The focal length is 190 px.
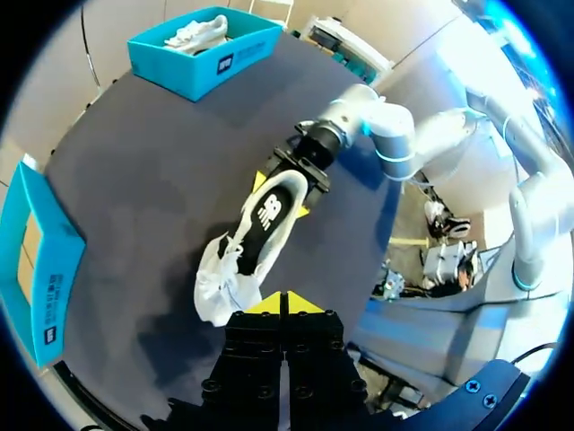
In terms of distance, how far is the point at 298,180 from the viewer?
0.283 meters

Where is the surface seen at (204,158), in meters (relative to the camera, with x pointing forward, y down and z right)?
(0.351, -0.126, -0.167)

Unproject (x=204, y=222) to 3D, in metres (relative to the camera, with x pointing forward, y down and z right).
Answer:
(0.331, 0.004, -0.152)

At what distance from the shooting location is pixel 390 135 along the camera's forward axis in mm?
300

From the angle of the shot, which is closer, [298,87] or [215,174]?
[215,174]

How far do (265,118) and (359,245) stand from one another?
0.392m

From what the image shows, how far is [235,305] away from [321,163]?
0.281 m

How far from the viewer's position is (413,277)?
1.636 m

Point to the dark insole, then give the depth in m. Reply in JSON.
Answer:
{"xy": [265, 220], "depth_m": 0.332}

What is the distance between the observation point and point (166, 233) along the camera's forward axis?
30.1 cm

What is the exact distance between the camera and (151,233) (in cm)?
28.9

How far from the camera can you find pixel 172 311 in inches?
10.89

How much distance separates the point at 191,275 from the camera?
0.305 meters

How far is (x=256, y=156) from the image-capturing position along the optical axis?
39.3 centimetres

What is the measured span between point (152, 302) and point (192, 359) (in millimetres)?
139

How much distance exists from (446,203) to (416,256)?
114.1cm

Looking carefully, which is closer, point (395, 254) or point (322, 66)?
point (322, 66)

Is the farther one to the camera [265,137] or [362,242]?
[362,242]
